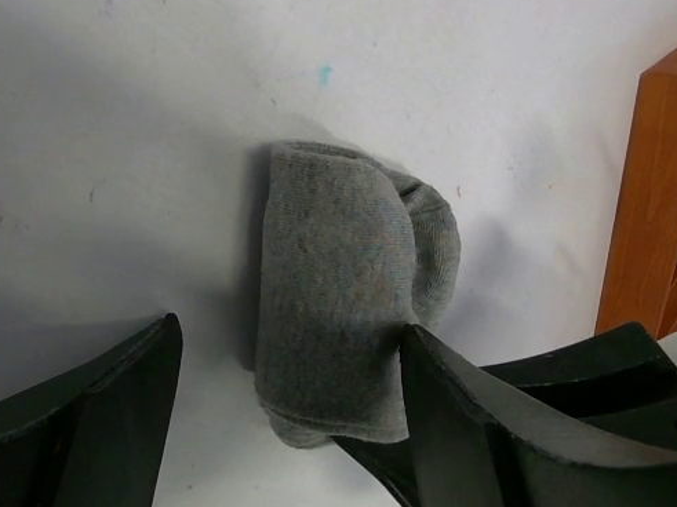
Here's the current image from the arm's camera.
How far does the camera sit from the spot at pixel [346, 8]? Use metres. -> 0.166 m
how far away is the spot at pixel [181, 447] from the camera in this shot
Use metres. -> 0.166 m
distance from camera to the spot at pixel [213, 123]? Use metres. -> 0.142 m
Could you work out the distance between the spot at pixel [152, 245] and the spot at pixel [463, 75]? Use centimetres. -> 15.0 cm
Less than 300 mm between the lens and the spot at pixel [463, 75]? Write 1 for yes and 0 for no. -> 1
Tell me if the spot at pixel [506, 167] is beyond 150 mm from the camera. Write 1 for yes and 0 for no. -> 1
